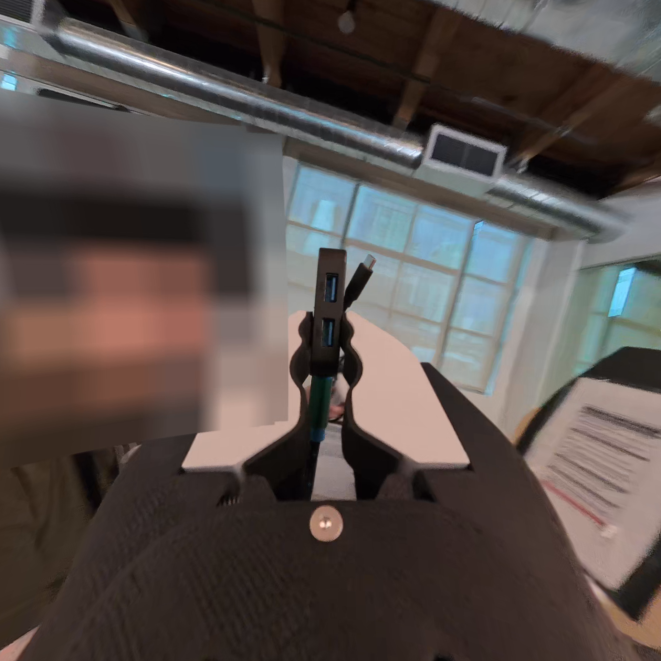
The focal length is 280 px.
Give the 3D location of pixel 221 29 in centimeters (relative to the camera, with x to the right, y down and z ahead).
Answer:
(-97.0, -268.0, 246.9)

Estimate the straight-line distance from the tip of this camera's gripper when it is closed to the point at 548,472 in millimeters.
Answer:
624

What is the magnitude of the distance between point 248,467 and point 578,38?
2253mm

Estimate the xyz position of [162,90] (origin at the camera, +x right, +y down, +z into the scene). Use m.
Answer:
(-1.428, -2.044, 2.360)

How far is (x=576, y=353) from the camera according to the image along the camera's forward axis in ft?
10.18

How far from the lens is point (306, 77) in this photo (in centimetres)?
269.1

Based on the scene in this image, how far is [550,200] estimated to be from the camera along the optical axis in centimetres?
259.9

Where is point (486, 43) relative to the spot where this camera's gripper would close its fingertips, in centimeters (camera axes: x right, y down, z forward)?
(117.8, -216.0, 195.0)

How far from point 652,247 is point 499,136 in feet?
5.67

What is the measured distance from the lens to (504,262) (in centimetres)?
345.9

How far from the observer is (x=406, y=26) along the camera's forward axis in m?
2.11

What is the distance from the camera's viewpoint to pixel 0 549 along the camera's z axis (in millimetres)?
217

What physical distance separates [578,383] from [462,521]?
71.3 centimetres

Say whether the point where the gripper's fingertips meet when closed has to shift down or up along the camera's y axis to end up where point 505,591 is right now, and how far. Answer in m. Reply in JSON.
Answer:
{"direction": "down", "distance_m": 0.047}

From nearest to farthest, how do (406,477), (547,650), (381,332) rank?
(547,650) < (406,477) < (381,332)

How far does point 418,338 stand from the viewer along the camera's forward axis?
3.41m

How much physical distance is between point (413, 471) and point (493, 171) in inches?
120.50

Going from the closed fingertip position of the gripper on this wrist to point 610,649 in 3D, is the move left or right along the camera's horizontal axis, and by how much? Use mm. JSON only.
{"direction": "right", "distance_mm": 41}

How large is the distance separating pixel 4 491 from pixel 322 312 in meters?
0.34

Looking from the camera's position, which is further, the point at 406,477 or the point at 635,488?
the point at 635,488

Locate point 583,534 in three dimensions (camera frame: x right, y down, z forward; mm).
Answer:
(389, 314, 427)

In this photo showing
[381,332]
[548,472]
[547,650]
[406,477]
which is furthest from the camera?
[548,472]

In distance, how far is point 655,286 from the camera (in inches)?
142.84

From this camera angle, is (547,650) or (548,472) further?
(548,472)

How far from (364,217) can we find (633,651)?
3377 millimetres

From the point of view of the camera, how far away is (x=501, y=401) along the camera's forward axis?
345.3 centimetres

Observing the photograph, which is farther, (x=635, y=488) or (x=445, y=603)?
(x=635, y=488)
